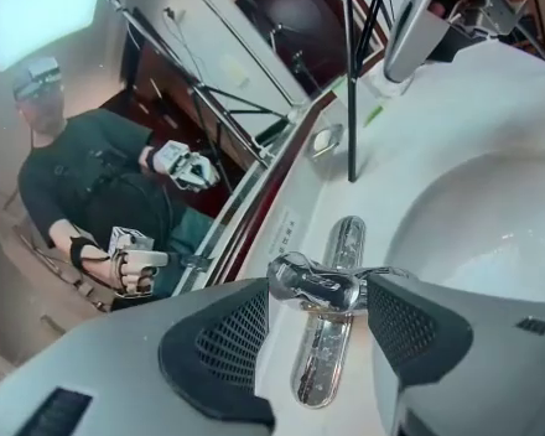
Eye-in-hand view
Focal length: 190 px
- How far from the camera would you say the handle lever is?
- Roughly 157mm
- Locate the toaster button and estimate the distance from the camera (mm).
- I don't see the toaster button anywhere in the frame.
